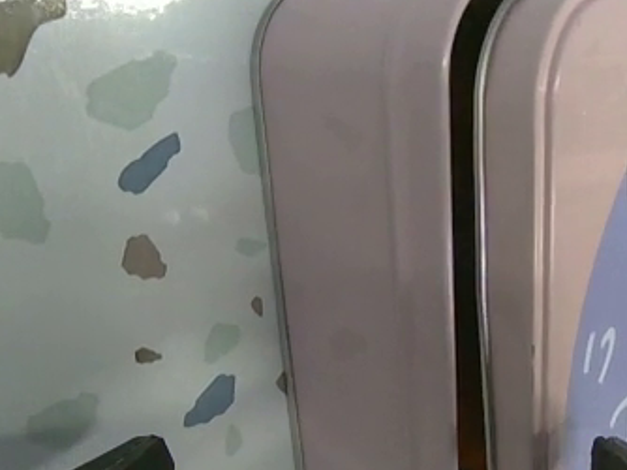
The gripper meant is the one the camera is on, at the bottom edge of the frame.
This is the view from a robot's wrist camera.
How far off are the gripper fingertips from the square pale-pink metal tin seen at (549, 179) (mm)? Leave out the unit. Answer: 63
